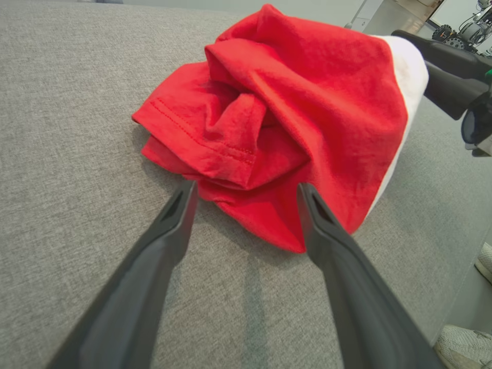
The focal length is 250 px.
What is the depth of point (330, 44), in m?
0.141
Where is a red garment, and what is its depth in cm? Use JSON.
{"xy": [269, 118], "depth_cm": 12.8}
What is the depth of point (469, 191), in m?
0.302
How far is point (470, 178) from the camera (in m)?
0.322
